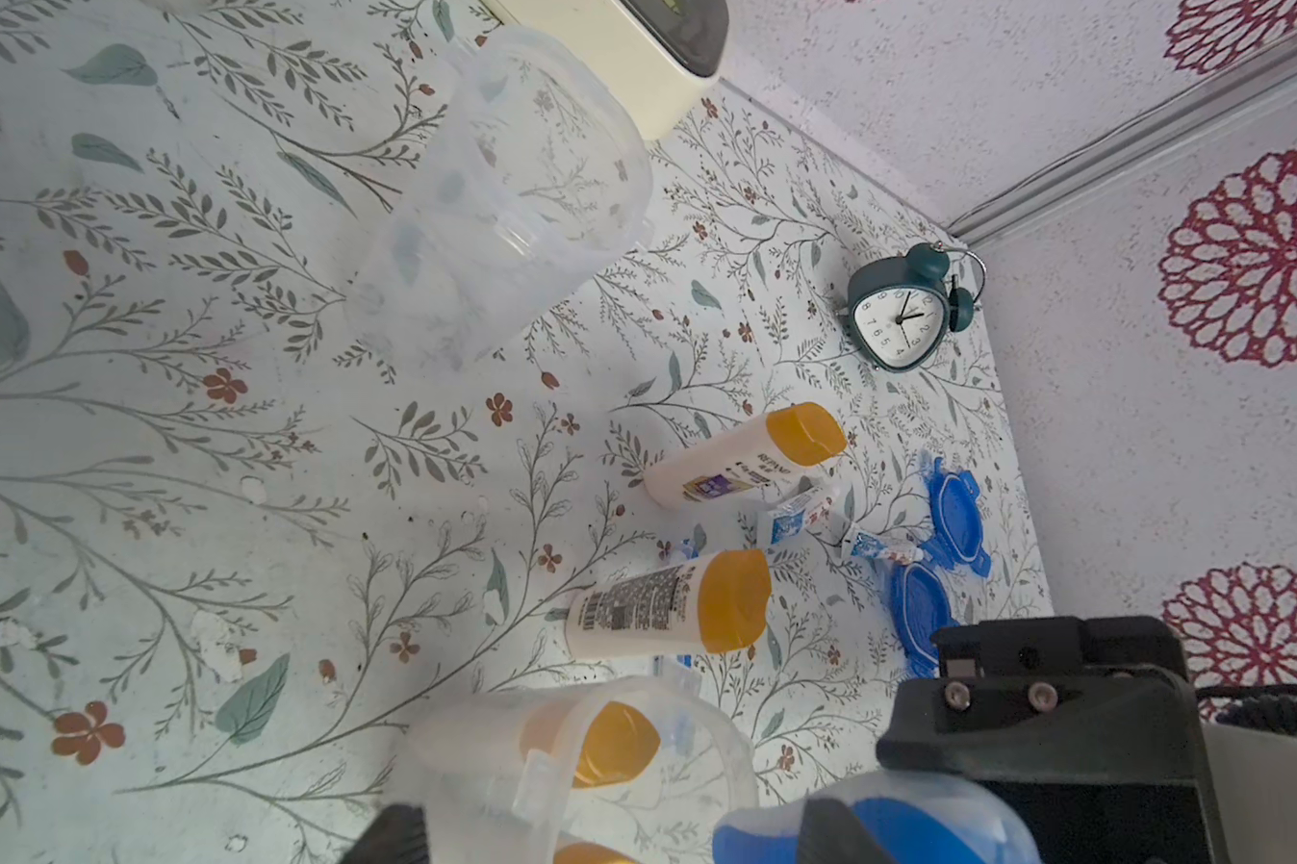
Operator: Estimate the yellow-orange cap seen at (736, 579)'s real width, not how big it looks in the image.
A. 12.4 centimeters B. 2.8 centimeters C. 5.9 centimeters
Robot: B
